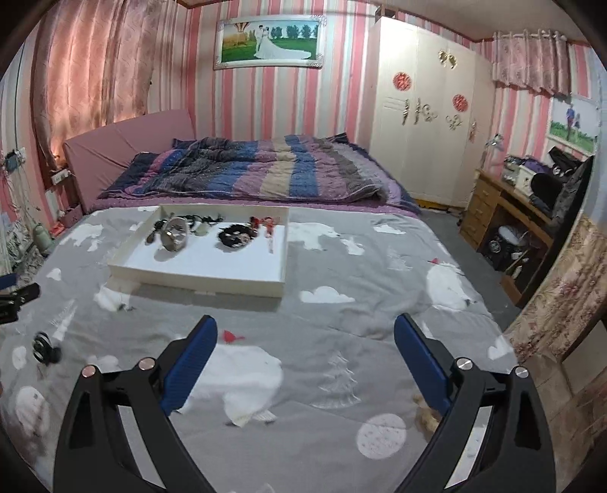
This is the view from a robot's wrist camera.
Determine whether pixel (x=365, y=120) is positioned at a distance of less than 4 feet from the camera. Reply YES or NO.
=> NO
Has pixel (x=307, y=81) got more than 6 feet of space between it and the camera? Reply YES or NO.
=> YES
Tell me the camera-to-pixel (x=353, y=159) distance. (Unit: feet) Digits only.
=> 6.2
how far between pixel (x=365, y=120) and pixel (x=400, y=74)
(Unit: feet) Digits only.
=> 2.4
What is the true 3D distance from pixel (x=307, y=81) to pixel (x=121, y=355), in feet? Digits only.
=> 9.9
